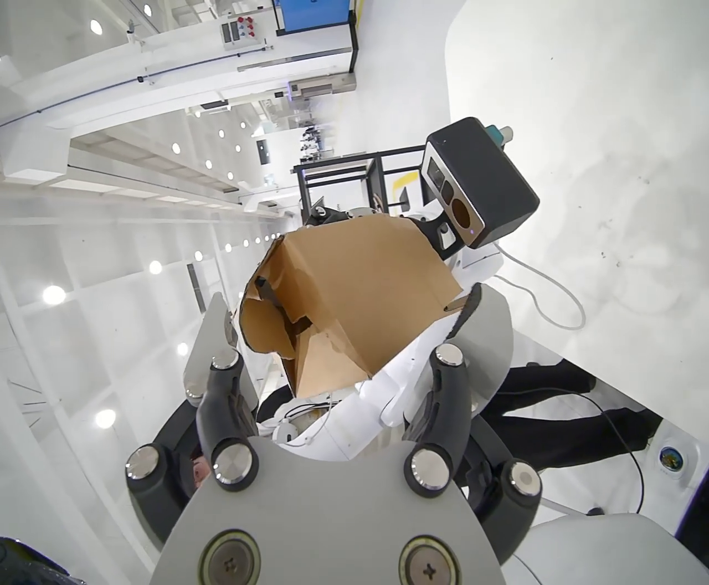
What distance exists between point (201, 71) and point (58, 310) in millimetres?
3426

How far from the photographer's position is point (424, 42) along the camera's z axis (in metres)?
1.926

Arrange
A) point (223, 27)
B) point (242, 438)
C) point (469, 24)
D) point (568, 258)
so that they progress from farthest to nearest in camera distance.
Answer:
point (223, 27), point (469, 24), point (568, 258), point (242, 438)

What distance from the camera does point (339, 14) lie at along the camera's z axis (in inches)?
125.76

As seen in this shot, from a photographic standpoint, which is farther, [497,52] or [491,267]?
[497,52]

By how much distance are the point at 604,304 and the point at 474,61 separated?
45.9 cm

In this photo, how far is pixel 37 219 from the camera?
3.089 metres

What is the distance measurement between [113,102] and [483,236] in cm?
438.8

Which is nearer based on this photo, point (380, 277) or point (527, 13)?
point (380, 277)

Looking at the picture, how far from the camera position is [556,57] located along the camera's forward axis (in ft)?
0.957

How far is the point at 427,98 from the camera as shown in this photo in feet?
6.742

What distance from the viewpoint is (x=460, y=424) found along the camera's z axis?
0.069 m

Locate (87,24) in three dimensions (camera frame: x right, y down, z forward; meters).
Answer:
(-3.244, -3.374, 3.075)

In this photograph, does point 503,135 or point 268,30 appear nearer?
point 503,135

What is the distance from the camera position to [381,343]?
131mm

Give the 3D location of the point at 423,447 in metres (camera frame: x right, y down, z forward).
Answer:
(0.021, 0.040, 0.062)

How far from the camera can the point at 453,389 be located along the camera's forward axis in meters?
0.076

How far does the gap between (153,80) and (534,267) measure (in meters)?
4.257

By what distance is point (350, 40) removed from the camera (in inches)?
131.82

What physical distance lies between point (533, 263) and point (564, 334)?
0.117m

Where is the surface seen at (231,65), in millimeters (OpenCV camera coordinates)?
(-1288, -2643, 3156)

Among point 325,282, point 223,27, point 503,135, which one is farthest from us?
point 223,27

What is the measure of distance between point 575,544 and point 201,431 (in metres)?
0.458
